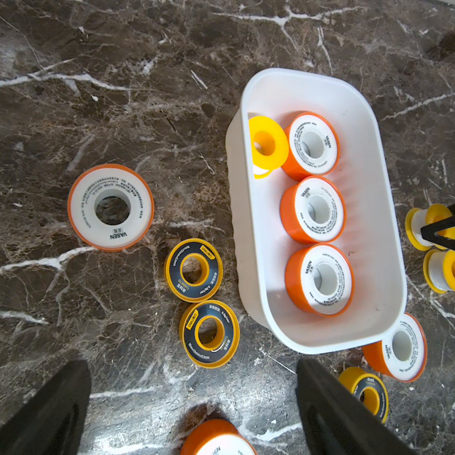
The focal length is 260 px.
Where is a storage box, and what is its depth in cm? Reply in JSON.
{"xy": [372, 244], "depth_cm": 27.0}
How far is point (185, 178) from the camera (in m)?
0.271
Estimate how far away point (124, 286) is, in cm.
23.7
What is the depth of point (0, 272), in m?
0.210
